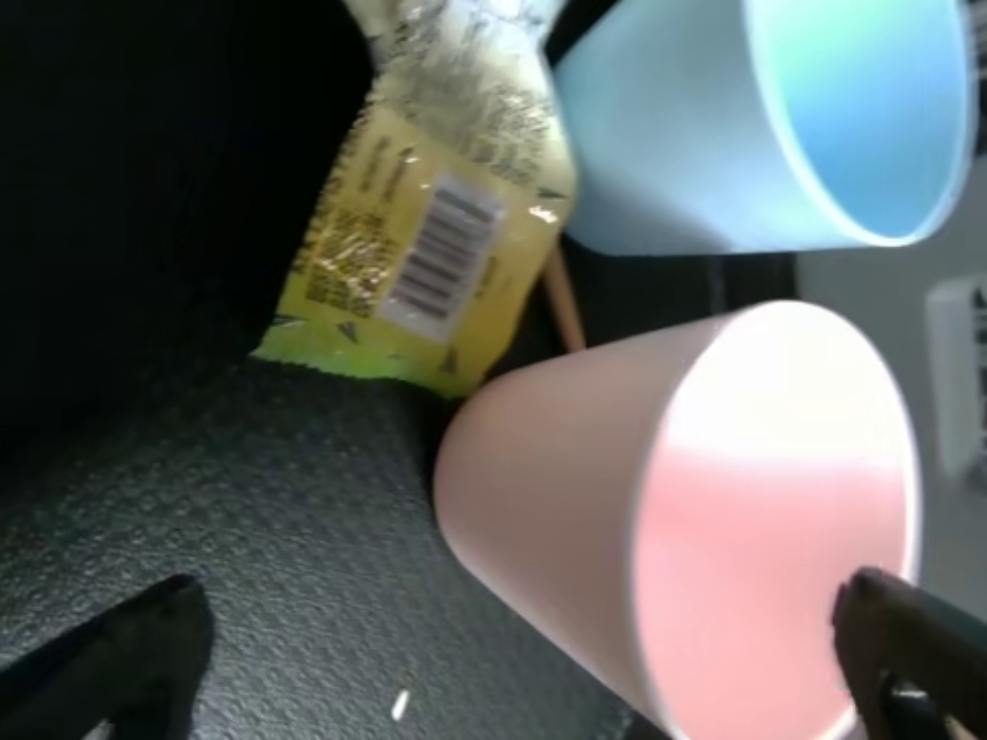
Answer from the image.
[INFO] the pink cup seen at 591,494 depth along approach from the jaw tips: 11 millimeters.
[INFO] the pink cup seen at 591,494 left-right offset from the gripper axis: 11 millimeters right.
